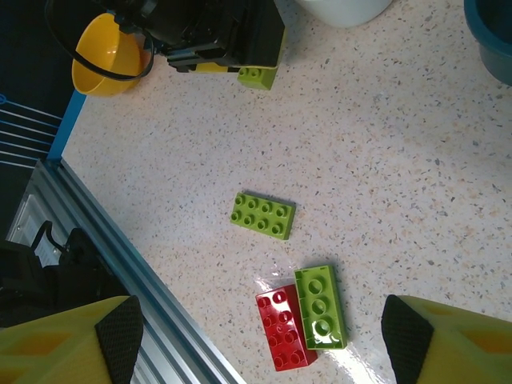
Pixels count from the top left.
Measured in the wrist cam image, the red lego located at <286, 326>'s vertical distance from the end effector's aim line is 14.0 centimeters down.
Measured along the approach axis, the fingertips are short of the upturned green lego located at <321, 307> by 12.1 centimeters.
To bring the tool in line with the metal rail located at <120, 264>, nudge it left.
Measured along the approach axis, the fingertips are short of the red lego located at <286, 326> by 11.6 centimeters.
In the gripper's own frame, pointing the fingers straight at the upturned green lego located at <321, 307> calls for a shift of 5.1 centimeters to the right and 12.4 centimeters down.
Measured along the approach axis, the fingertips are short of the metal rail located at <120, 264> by 26.7 centimeters.
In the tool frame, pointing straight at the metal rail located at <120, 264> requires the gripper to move down.
